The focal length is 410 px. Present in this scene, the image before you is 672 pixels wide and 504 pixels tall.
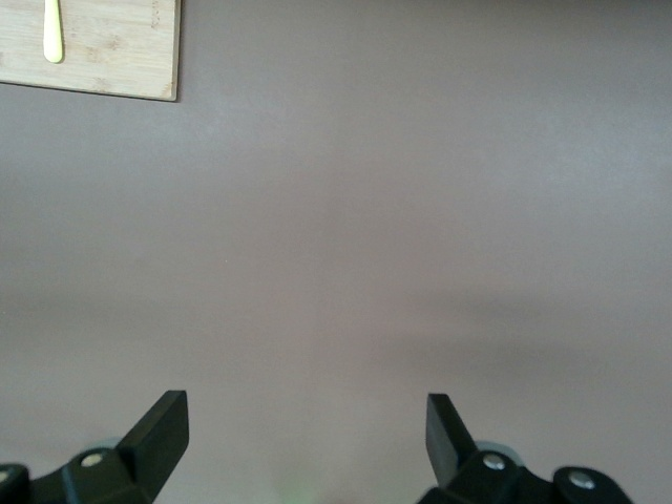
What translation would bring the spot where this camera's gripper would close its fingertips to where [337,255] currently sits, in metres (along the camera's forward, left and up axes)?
(0.440, -0.009, 0.057)

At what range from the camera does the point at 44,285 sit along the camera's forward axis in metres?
0.621

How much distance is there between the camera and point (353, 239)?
0.599 metres

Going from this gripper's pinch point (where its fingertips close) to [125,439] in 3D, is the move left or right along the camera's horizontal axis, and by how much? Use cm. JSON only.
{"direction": "left", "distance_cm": 5.1}

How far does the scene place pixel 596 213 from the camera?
0.584 meters

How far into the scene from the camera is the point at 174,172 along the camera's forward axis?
0.587m

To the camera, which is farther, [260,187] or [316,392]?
[316,392]

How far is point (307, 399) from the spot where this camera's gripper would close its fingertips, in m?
0.513

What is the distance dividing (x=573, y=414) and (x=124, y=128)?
81.0cm

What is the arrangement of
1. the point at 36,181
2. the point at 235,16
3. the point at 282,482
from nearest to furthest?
1. the point at 235,16
2. the point at 36,181
3. the point at 282,482

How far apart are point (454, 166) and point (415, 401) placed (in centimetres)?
36.7

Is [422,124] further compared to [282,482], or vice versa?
[282,482]

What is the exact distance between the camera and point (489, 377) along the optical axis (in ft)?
2.076

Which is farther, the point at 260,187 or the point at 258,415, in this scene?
the point at 258,415

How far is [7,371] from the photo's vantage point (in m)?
0.647

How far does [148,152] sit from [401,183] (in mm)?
367

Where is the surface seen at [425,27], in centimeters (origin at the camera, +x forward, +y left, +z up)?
(54.4, -11.8, 30.5)

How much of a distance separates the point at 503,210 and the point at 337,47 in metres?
0.327

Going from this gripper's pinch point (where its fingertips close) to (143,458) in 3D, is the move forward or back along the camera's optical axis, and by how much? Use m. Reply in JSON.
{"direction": "back", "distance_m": 0.047}

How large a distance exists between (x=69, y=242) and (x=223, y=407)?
0.348 m

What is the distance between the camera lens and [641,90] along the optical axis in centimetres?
55.2

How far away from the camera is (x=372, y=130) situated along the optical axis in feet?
1.874

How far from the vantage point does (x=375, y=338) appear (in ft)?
2.052

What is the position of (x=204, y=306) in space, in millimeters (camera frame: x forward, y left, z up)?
(622, 206, -80)

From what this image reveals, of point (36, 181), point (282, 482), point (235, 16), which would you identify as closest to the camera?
point (235, 16)

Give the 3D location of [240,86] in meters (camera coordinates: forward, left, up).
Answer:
(0.564, 0.136, 0.233)

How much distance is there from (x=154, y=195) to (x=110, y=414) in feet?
1.205
